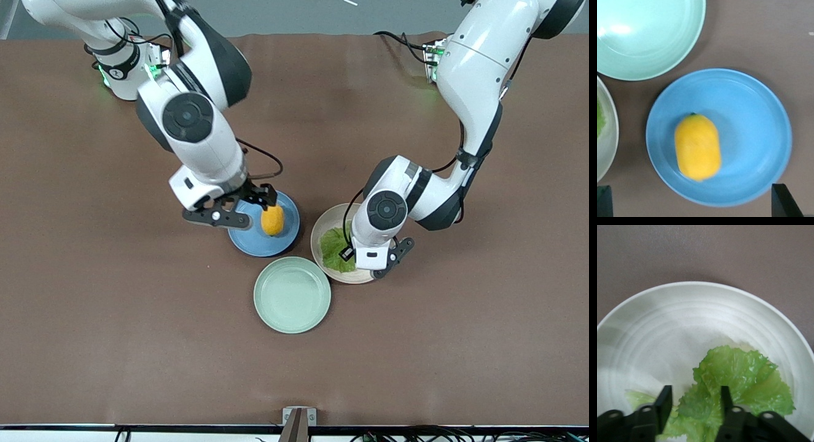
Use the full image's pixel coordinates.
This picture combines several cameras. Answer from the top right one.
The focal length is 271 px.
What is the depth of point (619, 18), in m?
0.363
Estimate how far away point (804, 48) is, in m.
0.356
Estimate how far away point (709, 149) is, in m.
0.332
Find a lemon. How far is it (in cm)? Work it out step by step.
Location: (697, 146)
Endpoints: (694, 113), (700, 181)
Size in pixels = √((700 − 694)² + (181 − 113)²) = 68 px
Physical size ≈ 8.5 cm
Distance from the camera = focal length × physical size ÷ size in pixels = 271 × 8.5 ÷ 68 = 33.9 cm
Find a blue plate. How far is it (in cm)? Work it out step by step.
Location: (757, 125)
Endpoints: (646, 137), (792, 137)
Size in pixels = 792 − 646 = 146 px
Physical size ≈ 19.8 cm
Distance from the camera = focal length × physical size ÷ size in pixels = 271 × 19.8 ÷ 146 = 36.8 cm
